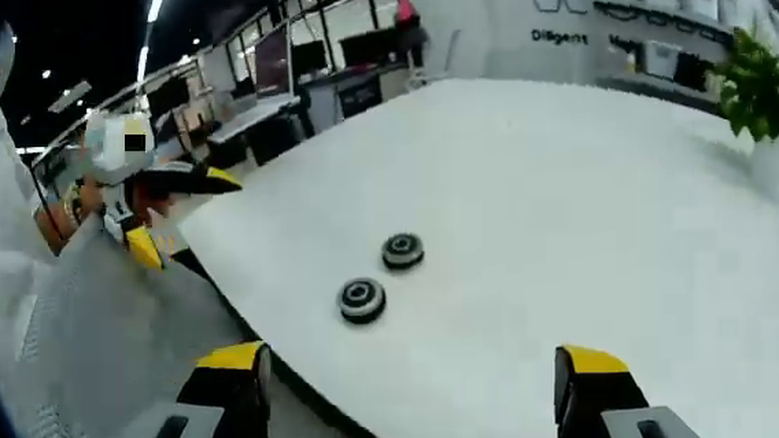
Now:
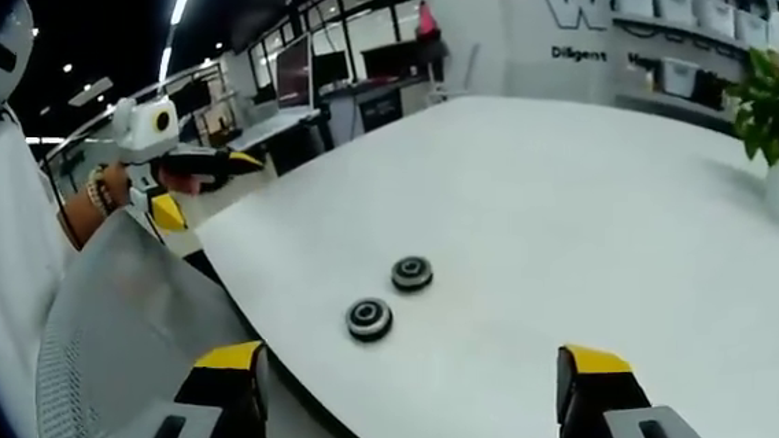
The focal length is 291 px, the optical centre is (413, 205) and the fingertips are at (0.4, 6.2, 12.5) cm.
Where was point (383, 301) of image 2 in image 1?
[375, 280]
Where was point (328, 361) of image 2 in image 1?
[320, 346]
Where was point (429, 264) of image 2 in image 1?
[420, 241]
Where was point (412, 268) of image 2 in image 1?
[402, 245]
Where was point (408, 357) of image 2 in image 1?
[402, 338]
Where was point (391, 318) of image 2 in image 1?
[384, 298]
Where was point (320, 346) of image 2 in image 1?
[312, 331]
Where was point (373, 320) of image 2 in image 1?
[366, 301]
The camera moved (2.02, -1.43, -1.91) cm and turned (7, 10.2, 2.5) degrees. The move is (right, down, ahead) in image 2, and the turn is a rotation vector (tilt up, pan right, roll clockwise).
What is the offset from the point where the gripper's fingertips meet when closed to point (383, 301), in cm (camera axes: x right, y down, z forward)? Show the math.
In image 1: (375, 280)
Lens distortion: too large to triangulate
Estimated depth ≈ 26.0 cm
Right of the camera ≈ -2.8 cm
Down from the camera ≈ 8.9 cm
From the fingertips = (right, down, depth) - fingertips = (-2.8, 8.9, 26.0) - (0.4, 6.2, 12.5) = (-3.2, 2.7, 13.5) cm
Is that point where the fingertips would close? no
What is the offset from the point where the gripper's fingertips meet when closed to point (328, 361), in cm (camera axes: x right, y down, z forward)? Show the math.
In image 1: (320, 346)
Lens distortion: too large to triangulate
Estimated depth ≈ 22.5 cm
Right of the camera ≈ -7.6 cm
Down from the camera ≈ 13.9 cm
From the fingertips = (right, down, depth) - fingertips = (-7.6, 13.9, 22.5) - (0.4, 6.2, 12.5) = (-8.0, 7.7, 10.0) cm
Is that point where the fingertips would close? no
